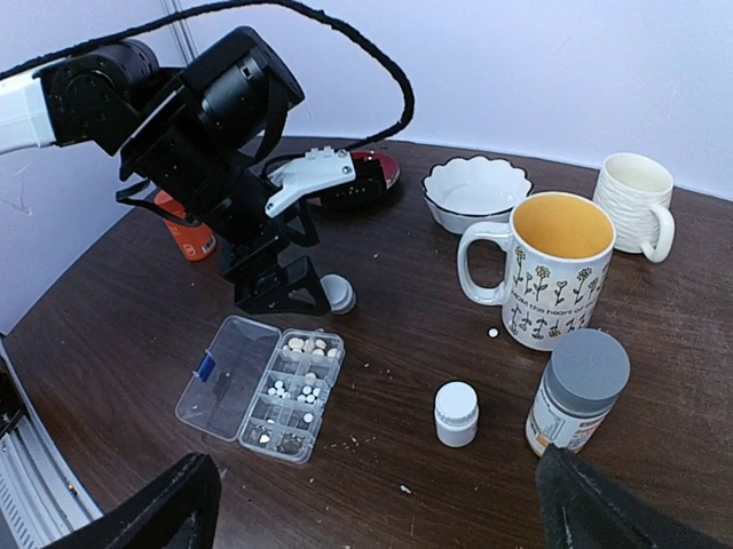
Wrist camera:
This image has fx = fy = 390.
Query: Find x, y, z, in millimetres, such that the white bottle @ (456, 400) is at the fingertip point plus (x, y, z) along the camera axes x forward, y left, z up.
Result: 165, -57, -36
